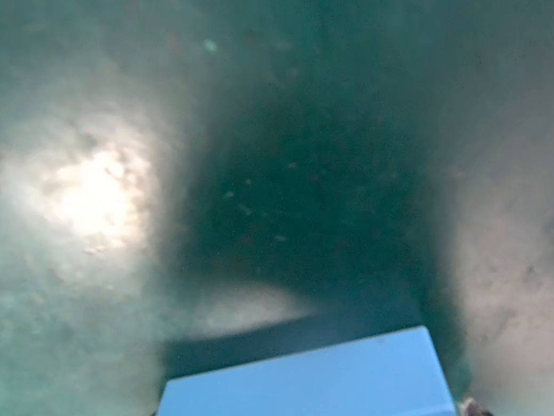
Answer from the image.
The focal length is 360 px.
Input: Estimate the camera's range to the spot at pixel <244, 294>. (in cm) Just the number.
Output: 8.0
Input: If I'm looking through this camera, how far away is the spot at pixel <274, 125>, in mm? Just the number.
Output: 64
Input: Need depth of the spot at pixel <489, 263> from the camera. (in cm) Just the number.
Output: 7.4
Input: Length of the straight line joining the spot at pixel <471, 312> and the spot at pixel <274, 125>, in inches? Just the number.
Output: 2.4
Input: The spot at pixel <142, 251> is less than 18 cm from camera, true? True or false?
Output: True.
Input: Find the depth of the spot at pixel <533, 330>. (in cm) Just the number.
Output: 8.2
